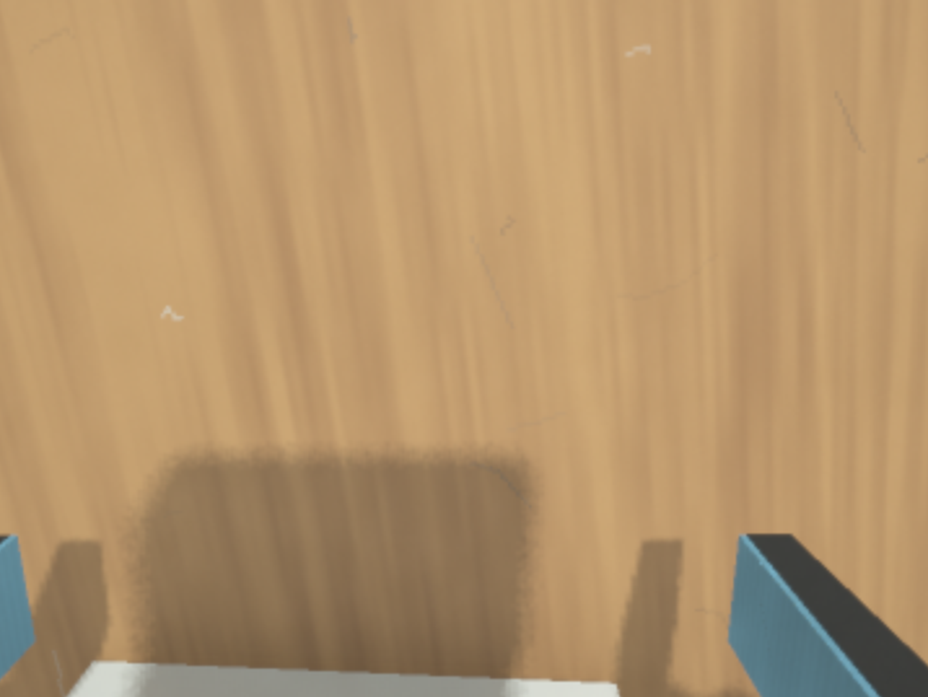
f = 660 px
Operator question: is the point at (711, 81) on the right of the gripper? Yes.
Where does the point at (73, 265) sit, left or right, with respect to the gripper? left
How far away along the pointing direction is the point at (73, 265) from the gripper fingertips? Roughly 3.1 centimetres ahead of the tips.
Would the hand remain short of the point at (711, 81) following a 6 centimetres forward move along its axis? No.
